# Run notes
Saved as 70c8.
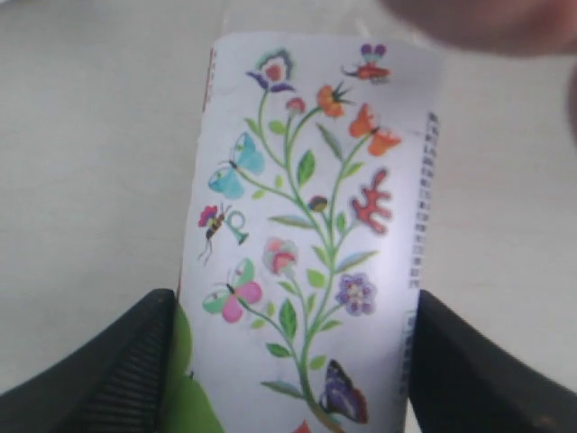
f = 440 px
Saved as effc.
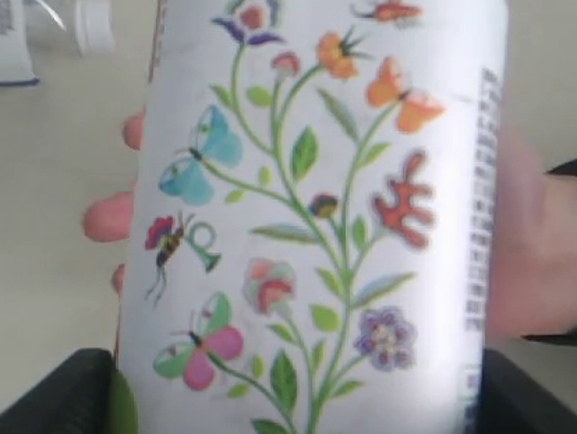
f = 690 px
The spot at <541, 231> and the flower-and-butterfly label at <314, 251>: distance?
roughly 0.196 m
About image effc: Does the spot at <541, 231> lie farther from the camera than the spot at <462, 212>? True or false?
true
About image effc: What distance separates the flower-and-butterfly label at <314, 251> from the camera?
roughly 0.090 m
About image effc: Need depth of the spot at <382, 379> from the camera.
roughly 0.088 m
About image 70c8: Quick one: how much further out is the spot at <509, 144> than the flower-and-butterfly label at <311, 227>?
roughly 0.062 m
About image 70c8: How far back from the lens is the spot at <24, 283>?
roughly 0.169 m
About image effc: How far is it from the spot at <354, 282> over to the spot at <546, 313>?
roughly 0.206 m
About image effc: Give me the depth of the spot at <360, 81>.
roughly 0.093 m
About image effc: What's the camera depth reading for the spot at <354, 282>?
roughly 0.090 m
